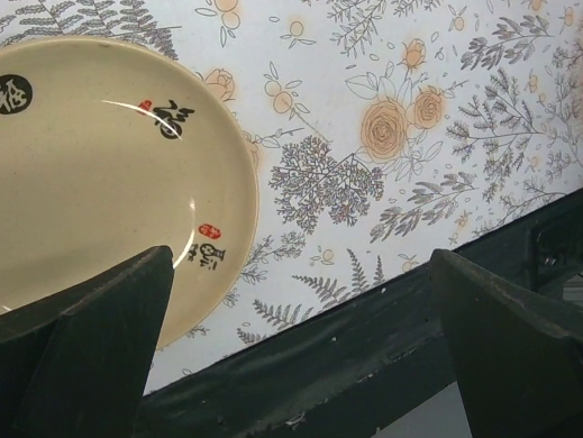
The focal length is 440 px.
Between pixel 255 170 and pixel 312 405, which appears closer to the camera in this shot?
pixel 255 170

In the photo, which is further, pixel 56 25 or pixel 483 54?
pixel 483 54

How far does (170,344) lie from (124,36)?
16.2cm

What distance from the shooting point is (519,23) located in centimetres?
33.1

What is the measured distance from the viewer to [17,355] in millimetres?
73

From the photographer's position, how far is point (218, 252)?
0.794ft

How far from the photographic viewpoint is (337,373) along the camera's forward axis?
316mm

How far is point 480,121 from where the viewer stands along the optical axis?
1.090 feet

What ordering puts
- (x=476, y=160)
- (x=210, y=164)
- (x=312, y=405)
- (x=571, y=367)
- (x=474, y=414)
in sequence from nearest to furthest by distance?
(x=571, y=367) < (x=474, y=414) < (x=210, y=164) < (x=312, y=405) < (x=476, y=160)

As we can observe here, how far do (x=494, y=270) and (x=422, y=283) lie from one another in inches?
3.41

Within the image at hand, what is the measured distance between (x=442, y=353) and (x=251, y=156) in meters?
0.25

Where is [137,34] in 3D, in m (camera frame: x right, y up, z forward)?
(-0.073, 0.088, 0.208)

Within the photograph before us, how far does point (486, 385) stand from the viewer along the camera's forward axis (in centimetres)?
10.4

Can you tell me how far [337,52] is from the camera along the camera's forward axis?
0.26m

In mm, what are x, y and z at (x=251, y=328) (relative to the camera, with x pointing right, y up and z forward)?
(-25, -67, 273)

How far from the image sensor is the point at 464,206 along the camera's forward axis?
0.34 meters

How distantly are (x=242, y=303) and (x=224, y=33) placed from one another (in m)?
0.15

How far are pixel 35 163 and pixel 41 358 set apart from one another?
14.6 centimetres

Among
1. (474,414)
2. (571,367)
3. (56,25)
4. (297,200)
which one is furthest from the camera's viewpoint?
(297,200)

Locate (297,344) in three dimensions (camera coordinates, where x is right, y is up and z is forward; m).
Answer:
(0.004, -0.083, 0.294)

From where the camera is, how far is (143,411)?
253mm

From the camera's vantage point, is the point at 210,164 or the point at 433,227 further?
the point at 433,227

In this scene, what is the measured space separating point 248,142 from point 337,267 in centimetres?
10.5
